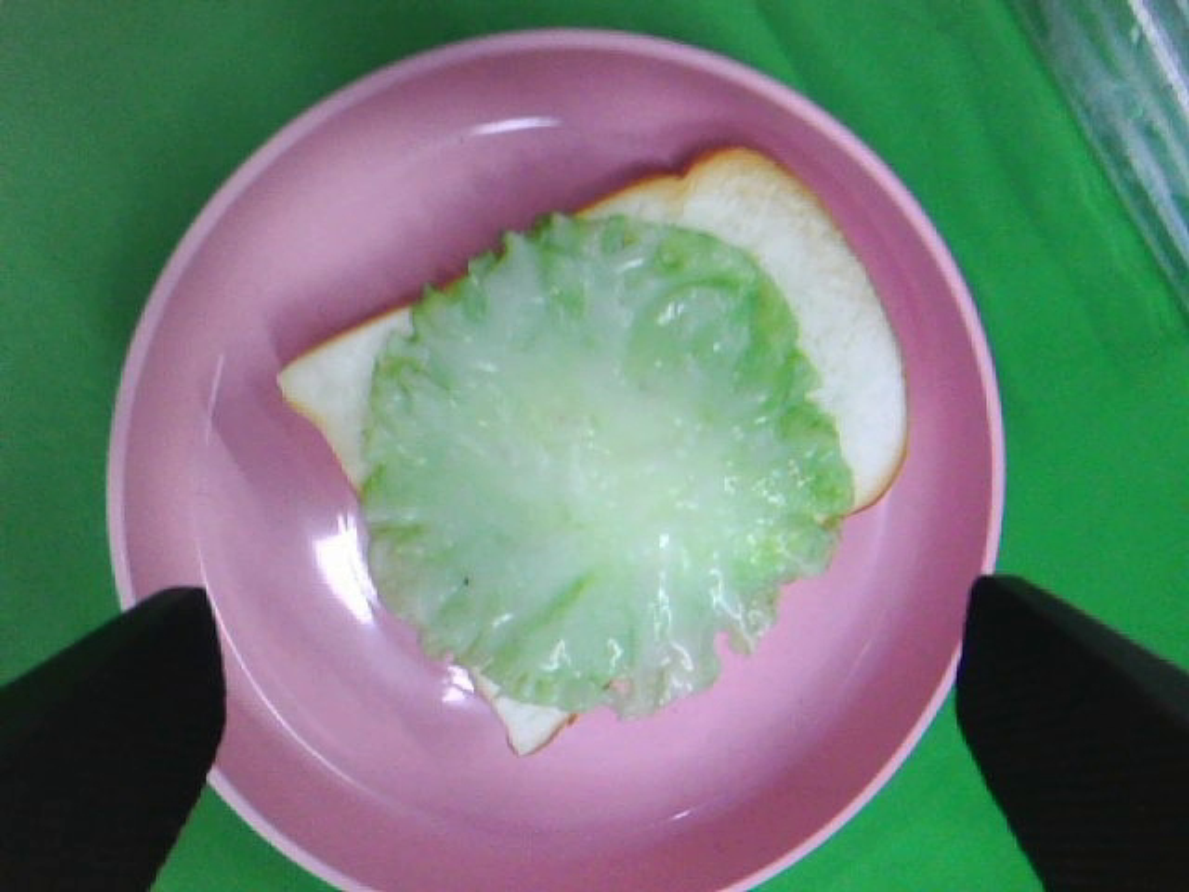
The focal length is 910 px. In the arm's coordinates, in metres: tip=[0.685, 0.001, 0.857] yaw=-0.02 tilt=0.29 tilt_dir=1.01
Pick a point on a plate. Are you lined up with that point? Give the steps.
Plate: at (361, 753)
Where the gripper would land: (521, 498)
Gap right in the image ~ -0.038 m
Gap up in the image ~ -0.067 m
Image right, in the arm's axes = (cos(yaw), sin(yaw)) = (cos(-0.02), sin(-0.02)) = (1.000, -0.020)
Image up, in the arm's axes = (-sin(yaw), cos(yaw)) = (0.020, 1.000)
Move = gap right * image right + gap up * image up = -0.038 * (1.000, -0.020) + (-0.067) * (0.020, 1.000) = (-0.039, -0.066) m
New position = tip + move = (0.685, 0.001) + (-0.039, -0.066) = (0.646, -0.065) m
Length of the move = sqrt((-0.039)**2 + (-0.066)**2) = 0.077 m
Lined up (within 0.02 m)? 0.077 >= 0.02, so no
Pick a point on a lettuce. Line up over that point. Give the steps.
Lettuce: at (608, 469)
Where the gripper would land: (521, 498)
Gap right in the image ~ 0.020 m
Gap up in the image ~ 0.007 m
Image right, in the arm's axes = (cos(yaw), sin(yaw)) = (cos(-0.02), sin(-0.02)) = (1.000, -0.020)
Image up, in the arm's axes = (-sin(yaw), cos(yaw)) = (0.020, 1.000)
Move = gap right * image right + gap up * image up = 0.020 * (1.000, -0.020) + 0.007 * (0.020, 1.000) = (0.020, 0.007) m
New position = tip + move = (0.685, 0.001) + (0.020, 0.007) = (0.705, 0.008) m
Length of the move = sqrt(0.020**2 + 0.007**2) = 0.021 m
Lined up to begin with (within 0.02 m)? 0.021 >= 0.02, so no
